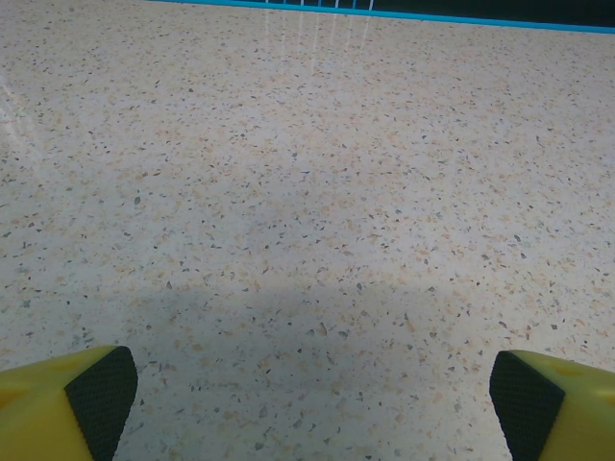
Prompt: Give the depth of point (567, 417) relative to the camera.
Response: about 6.7 centimetres

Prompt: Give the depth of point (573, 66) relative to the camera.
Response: about 33.8 centimetres

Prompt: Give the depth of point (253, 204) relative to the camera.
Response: about 20.8 centimetres

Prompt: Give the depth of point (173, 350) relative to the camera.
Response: about 15.6 centimetres

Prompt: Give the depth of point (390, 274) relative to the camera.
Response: about 18.8 centimetres

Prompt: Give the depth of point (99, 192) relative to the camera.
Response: about 20.3 centimetres

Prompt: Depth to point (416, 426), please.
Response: about 14.6 centimetres

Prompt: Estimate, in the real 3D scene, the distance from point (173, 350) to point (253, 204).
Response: about 8.7 centimetres

